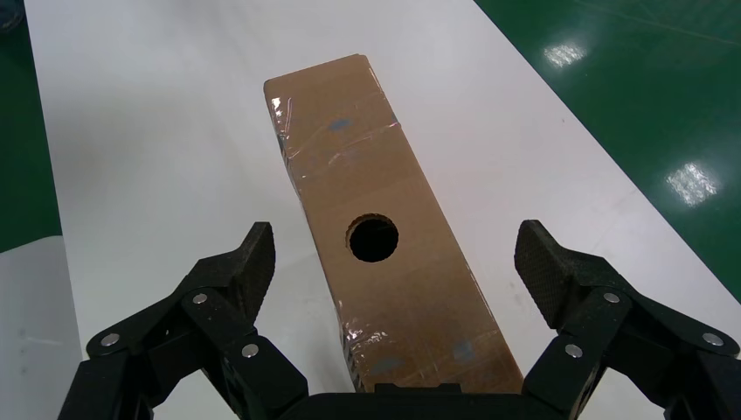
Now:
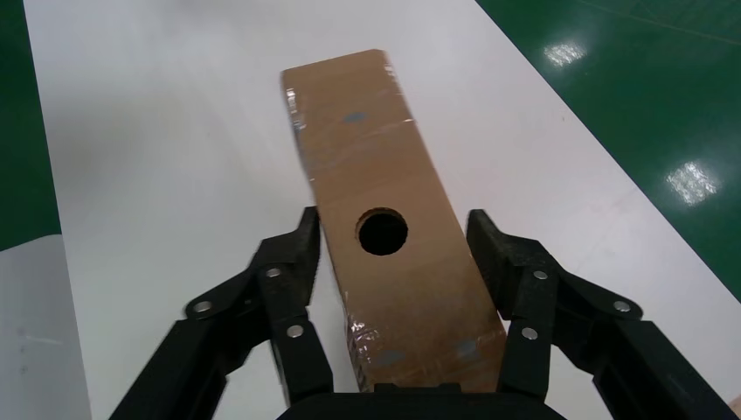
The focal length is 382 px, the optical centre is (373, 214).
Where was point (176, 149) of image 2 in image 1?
[176, 150]
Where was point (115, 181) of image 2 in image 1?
[116, 183]
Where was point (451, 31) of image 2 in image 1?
[450, 32]
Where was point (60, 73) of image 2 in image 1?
[61, 74]
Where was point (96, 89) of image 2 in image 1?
[96, 91]
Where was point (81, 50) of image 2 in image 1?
[82, 52]
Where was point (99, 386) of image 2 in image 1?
hidden
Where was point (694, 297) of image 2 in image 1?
[693, 297]
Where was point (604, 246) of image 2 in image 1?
[603, 247]
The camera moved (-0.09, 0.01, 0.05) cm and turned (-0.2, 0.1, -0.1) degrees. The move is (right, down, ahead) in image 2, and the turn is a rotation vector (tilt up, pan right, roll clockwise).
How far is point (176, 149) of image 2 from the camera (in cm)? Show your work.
Match in image 1: (176, 150)
Lens distortion: small
Without the rotation = (176, 150) rotated by (0.2, -0.1, 0.1) degrees = (175, 148)
Parallax in x = 175 − 176 = -1 px, too small to triangulate
Depth by eye ≈ 39.7 cm
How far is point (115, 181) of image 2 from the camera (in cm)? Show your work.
Match in image 1: (116, 183)
Lens distortion: small
Without the rotation = (116, 183) rotated by (0.2, -0.1, 0.1) degrees = (115, 181)
Parallax in x = 115 − 115 = 0 px, too small to triangulate
Depth by eye ≈ 38.4 cm
